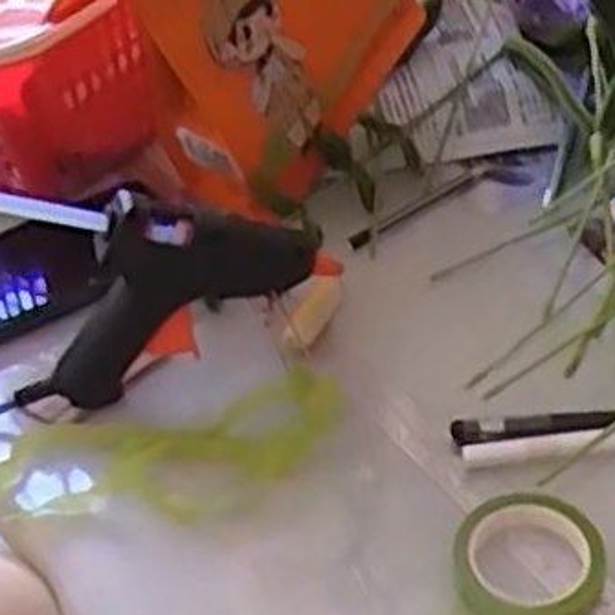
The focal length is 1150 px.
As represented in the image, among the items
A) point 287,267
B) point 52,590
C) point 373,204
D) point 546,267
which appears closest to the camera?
point 52,590

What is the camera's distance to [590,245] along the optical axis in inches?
23.79

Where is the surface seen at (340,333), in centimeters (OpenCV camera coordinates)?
(1.7, 1.3, 57.7)

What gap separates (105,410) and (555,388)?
215 mm

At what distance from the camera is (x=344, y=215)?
2.089 ft

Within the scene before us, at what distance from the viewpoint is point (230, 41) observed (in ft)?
1.920

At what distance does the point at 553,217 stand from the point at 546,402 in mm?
150

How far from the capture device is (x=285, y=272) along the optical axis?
21.02 inches

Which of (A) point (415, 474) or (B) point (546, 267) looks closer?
(A) point (415, 474)

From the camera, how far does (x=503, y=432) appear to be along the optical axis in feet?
1.673

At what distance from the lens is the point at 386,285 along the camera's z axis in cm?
60.4

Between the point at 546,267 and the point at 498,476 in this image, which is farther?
the point at 546,267

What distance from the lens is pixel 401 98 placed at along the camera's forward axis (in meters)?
0.702

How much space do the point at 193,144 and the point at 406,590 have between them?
0.957 feet

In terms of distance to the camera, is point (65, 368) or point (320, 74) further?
point (320, 74)

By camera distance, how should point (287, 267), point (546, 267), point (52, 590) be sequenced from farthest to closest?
point (546, 267), point (287, 267), point (52, 590)

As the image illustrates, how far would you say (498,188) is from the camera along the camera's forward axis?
0.662 m

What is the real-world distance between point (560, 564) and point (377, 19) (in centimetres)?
35.0

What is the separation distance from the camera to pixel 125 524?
49.4 cm

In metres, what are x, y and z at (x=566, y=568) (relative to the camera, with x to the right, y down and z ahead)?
(0.108, 0.109, 0.468)

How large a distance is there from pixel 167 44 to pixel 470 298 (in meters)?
0.196

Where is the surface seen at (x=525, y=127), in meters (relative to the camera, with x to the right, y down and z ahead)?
(0.134, -0.110, 0.695)

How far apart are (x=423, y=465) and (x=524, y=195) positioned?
0.685ft
